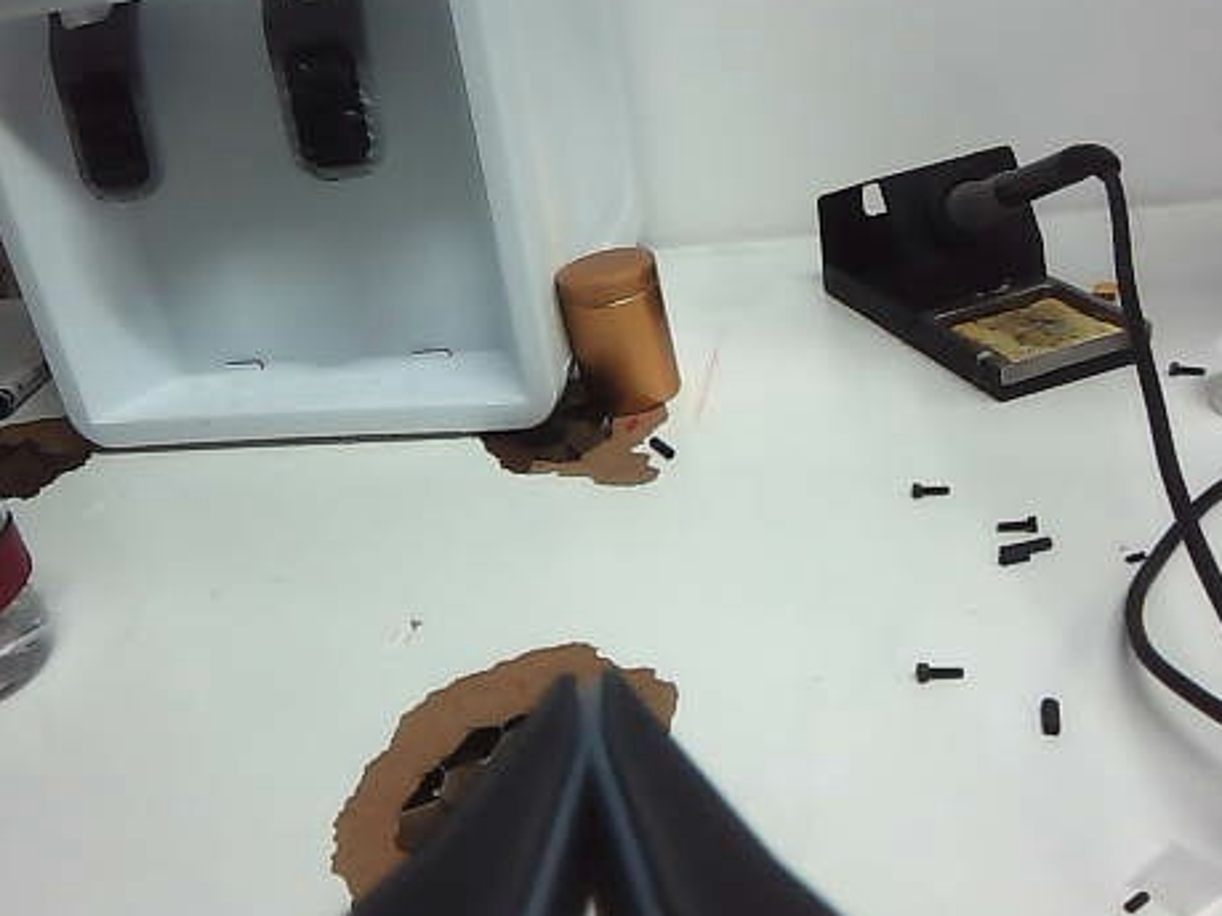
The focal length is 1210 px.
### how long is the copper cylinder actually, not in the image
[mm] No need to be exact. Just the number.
78

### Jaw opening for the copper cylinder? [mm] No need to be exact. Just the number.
47

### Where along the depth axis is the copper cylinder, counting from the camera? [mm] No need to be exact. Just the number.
551

